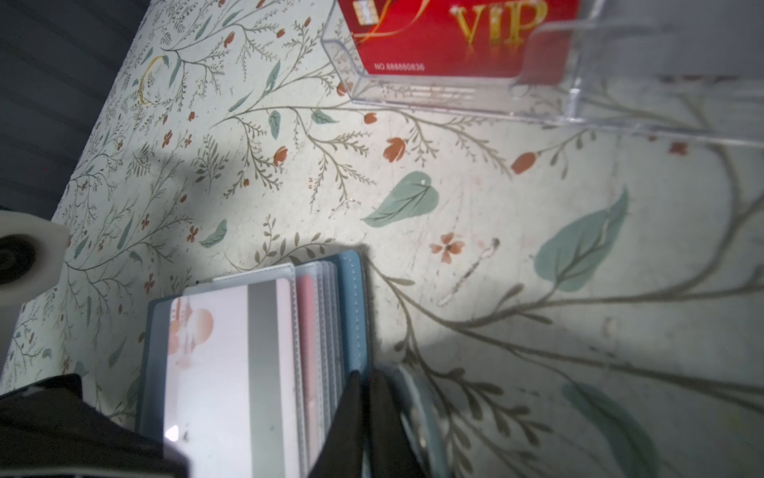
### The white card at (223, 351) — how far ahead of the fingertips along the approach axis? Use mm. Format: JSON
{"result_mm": 13}

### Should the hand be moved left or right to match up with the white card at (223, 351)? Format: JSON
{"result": "left"}

